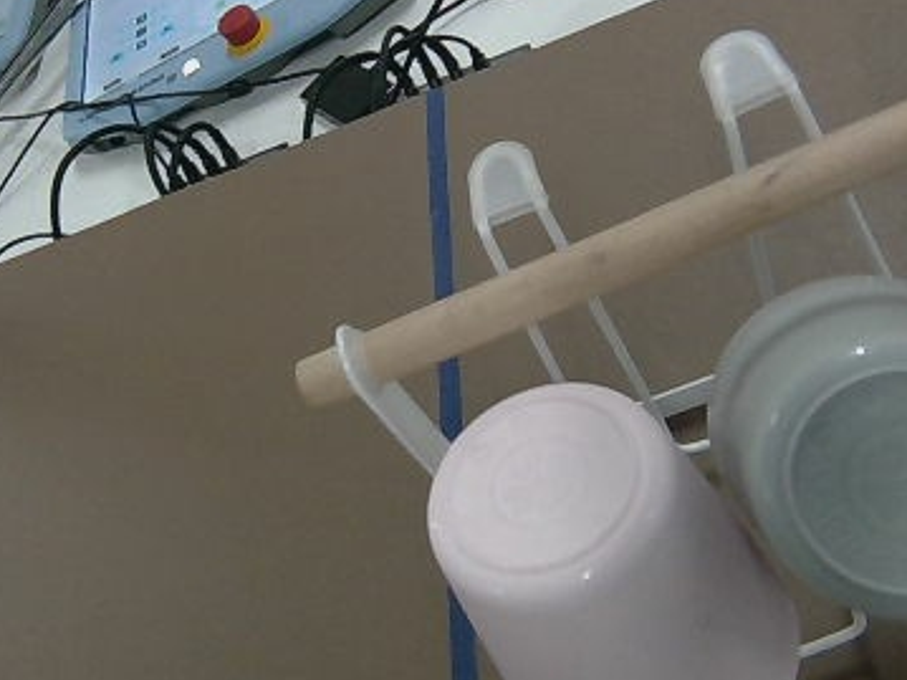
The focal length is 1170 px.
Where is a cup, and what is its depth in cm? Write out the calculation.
Pixel: (630, 618)
Edge pixels: (494, 661), (728, 511)
Apparent size = √((728 - 494)² + (661 - 511)²) = 278 px
Actual size ≈ 6.2 cm
Depth = focal length × actual size / apparent size = 1170 × 6.2 / 278 = 26.1 cm
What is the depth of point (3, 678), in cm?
51.7
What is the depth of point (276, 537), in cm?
48.8
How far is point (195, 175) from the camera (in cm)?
75.7
